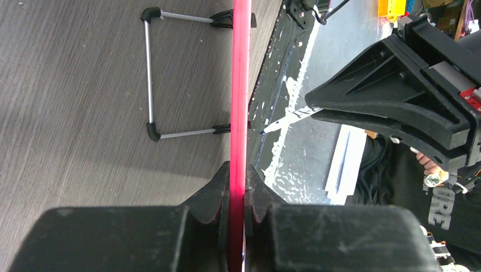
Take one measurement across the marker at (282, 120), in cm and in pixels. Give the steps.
Physical span ~ 5.7 cm
Opposite edges: (263, 129), (315, 107)
Apparent span = sqrt((315 - 263)**2 + (129 - 107)**2) = 56 px
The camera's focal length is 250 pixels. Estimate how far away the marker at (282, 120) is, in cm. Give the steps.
Depth = focal length * physical span / apparent span = 250 * 5.7 / 56 = 25.4 cm
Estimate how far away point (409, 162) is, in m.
1.046
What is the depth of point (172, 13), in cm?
30.4
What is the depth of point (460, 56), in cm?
15.4
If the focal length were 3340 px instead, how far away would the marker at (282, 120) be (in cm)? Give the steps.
Depth = focal length * physical span / apparent span = 3340 * 5.7 / 56 = 340.0 cm
